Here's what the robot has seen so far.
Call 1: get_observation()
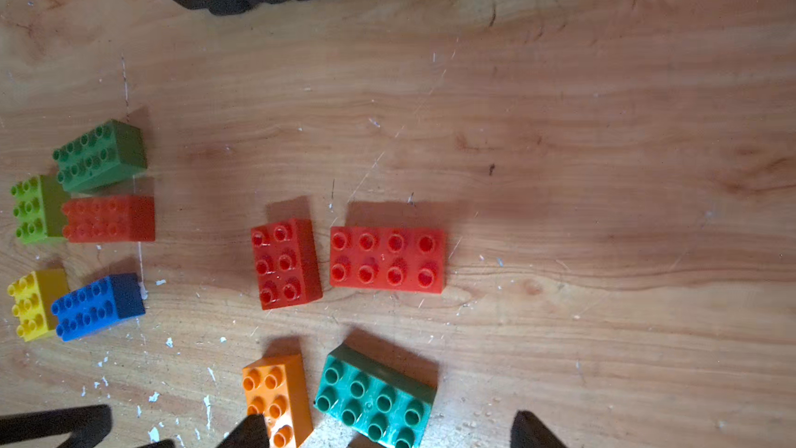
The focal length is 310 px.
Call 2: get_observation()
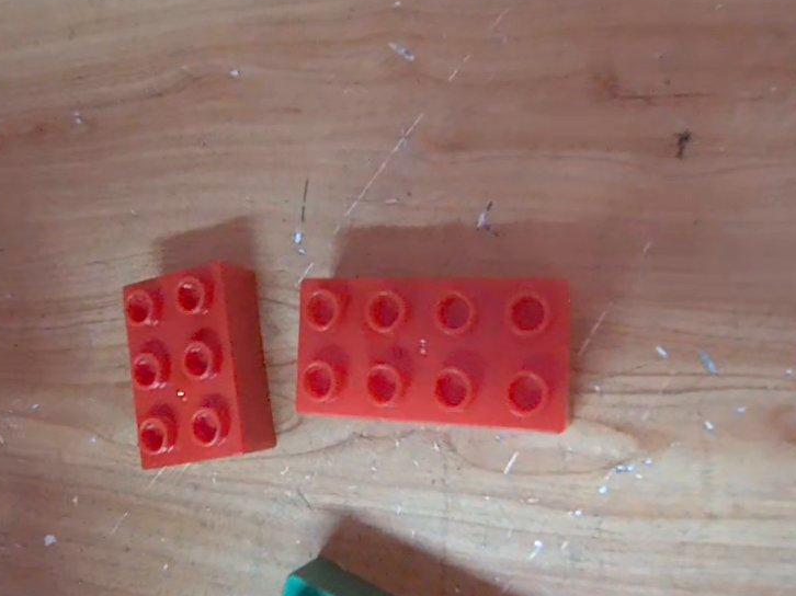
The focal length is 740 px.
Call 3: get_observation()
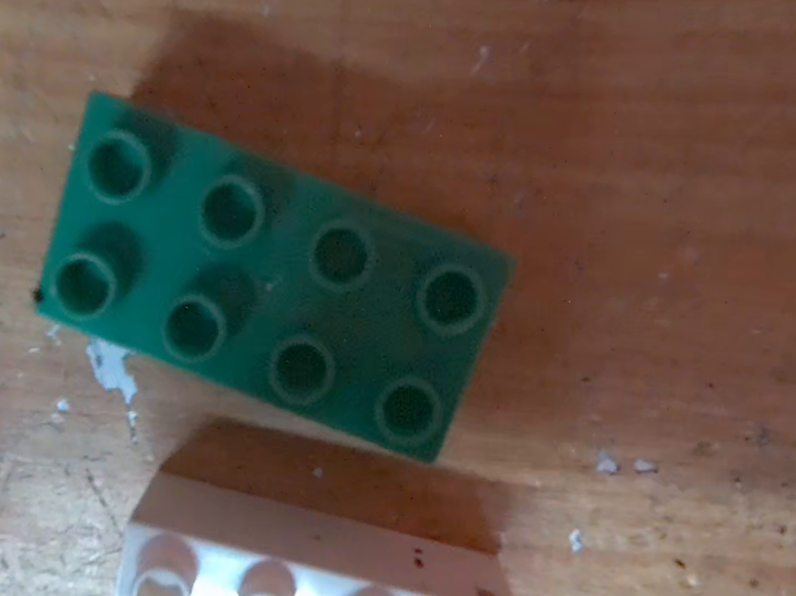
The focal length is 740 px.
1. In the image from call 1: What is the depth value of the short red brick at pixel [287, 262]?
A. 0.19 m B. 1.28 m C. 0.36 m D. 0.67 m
A
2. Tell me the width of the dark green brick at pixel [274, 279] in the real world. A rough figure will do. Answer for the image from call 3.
0.03 m
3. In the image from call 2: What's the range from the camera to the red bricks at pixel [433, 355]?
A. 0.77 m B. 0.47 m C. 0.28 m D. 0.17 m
D
